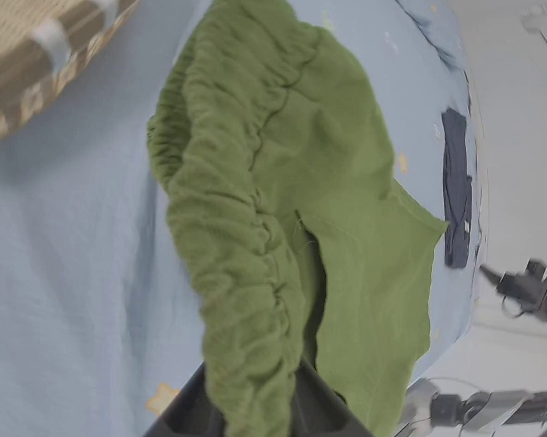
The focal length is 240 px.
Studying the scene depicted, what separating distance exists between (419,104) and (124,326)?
22.74 inches

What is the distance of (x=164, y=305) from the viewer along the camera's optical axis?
0.148m

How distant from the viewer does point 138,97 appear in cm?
13.4

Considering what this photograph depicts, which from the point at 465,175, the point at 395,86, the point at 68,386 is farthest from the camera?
the point at 465,175

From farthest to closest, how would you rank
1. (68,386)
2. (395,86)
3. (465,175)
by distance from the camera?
1. (465,175)
2. (395,86)
3. (68,386)

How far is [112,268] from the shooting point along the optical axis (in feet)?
0.421

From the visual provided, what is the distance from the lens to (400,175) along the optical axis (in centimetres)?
34.5

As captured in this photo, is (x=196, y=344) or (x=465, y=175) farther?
(x=465, y=175)

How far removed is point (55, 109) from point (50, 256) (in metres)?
0.091

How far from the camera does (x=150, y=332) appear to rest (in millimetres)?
141

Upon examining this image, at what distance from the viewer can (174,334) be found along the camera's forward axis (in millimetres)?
152

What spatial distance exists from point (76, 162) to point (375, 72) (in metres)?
0.389

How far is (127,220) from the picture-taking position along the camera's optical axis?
0.134 meters

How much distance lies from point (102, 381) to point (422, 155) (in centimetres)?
54.7

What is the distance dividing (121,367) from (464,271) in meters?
0.866

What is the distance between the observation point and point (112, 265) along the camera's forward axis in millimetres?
129

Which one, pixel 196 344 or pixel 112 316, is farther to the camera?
pixel 196 344

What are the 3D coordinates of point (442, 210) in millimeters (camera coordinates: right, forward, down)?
(387, 483, -17)

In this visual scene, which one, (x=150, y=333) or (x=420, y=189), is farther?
(x=420, y=189)

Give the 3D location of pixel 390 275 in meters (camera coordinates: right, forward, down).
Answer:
(0.144, 0.275, 0.069)

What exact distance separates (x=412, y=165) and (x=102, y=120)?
16.97 inches

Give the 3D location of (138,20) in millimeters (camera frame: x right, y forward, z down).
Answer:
(-96, 126, -146)

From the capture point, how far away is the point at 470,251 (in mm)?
663
